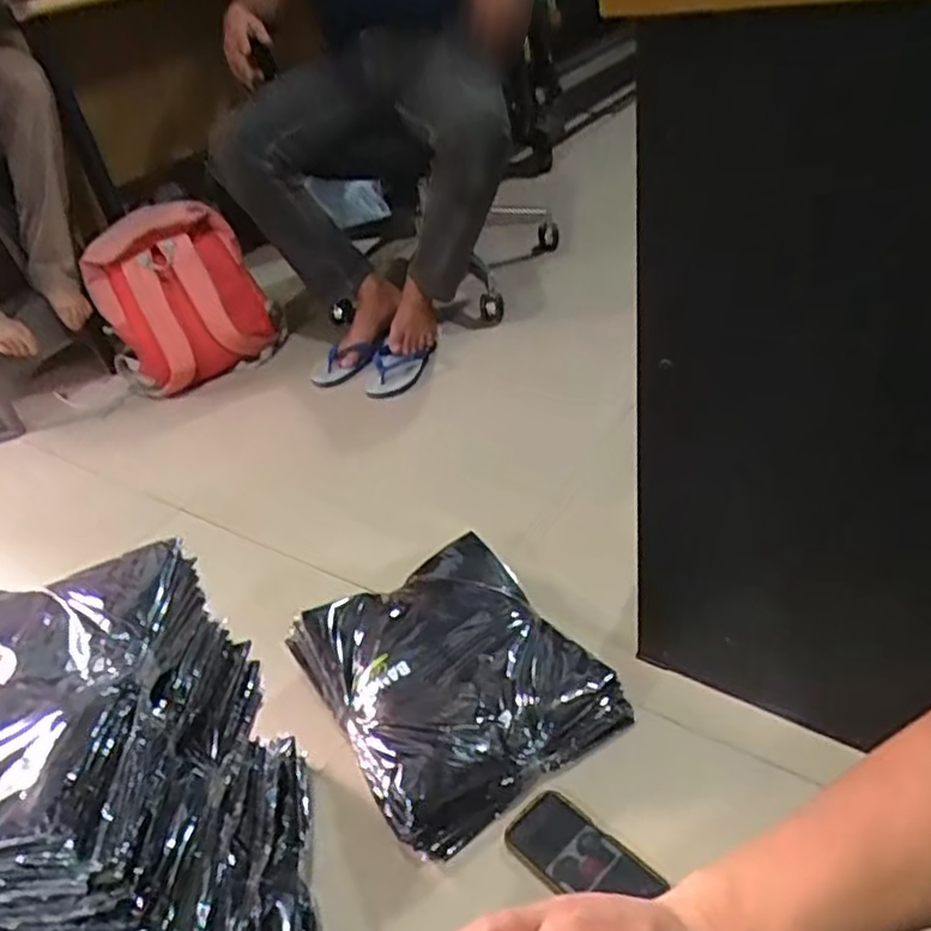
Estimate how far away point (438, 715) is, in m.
0.916
